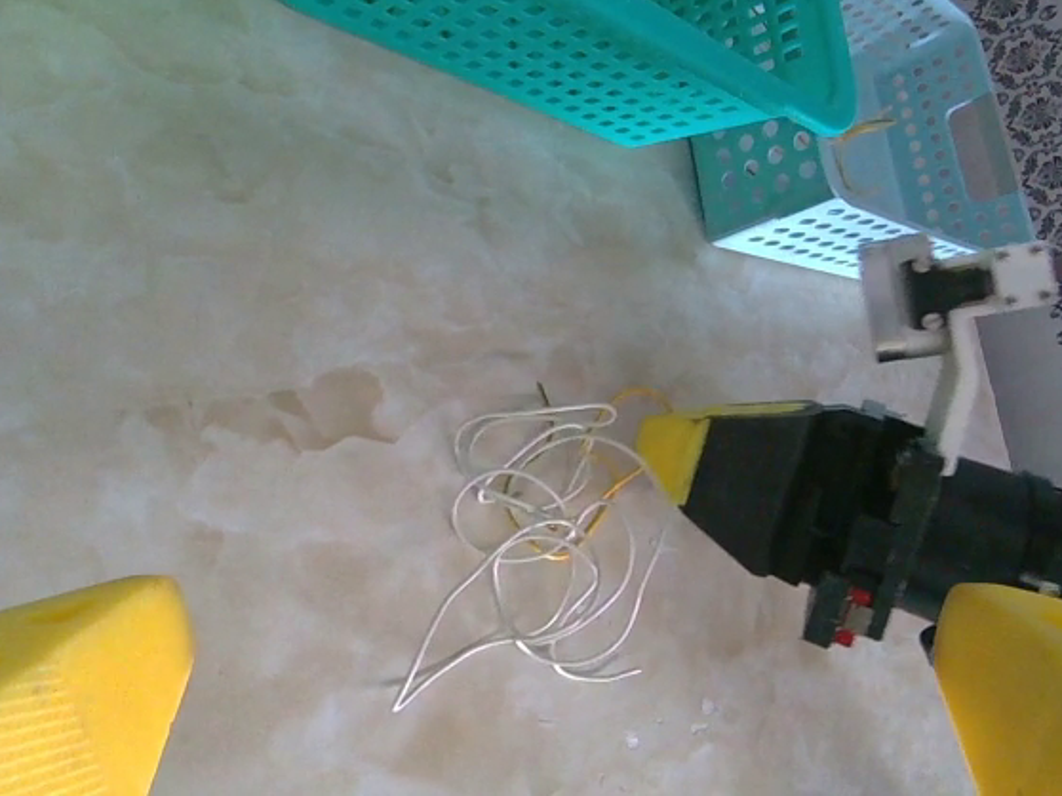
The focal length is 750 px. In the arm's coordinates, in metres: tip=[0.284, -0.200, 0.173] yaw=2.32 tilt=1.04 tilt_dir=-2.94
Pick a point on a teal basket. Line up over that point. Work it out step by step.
Teal basket: pixel (651, 10)
Where the gripper would land: (178, 624)
Offset right in the picture ≈ 0.078 m
Offset up in the picture ≈ 0.185 m
Picture right, in the arm's axes = (cos(yaw), sin(yaw)) = (cos(2.32), sin(2.32)) = (-0.681, 0.732)
Picture up, in the arm's axes = (-sin(yaw), cos(yaw)) = (-0.732, -0.681)
Move = offset right × picture right + offset up × picture up = 0.078 × (-0.681, 0.732) + 0.185 × (-0.732, -0.681) = (-0.189, -0.069) m
Goal = tip + move = (0.284, -0.200) + (-0.189, -0.069) = (0.095, -0.269) m
Length of the move = √((-0.189)² + (-0.069)²) = 0.201 m
Already lined up (within 0.02 m)? 0.201 ≥ 0.02, so no
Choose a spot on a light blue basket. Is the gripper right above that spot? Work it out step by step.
Light blue basket: pixel (794, 197)
Where the gripper would land: (178, 624)
Offset right in the picture ≈ 0.225 m
Offset up in the picture ≈ 0.196 m
Picture right, in the arm's axes = (cos(yaw), sin(yaw)) = (cos(2.32), sin(2.32)) = (-0.681, 0.732)
Picture up, in the arm's axes = (-sin(yaw), cos(yaw)) = (-0.732, -0.681)
Move = offset right × picture right + offset up × picture up = 0.225 × (-0.681, 0.732) + 0.196 × (-0.732, -0.681) = (-0.297, 0.031) m
Goal = tip + move = (0.284, -0.200) + (-0.297, 0.031) = (-0.013, -0.169) m
Length of the move = √((-0.297)² + 0.031²) = 0.299 m
Lined up (within 0.02 m)? 0.299 ≥ 0.02, so no
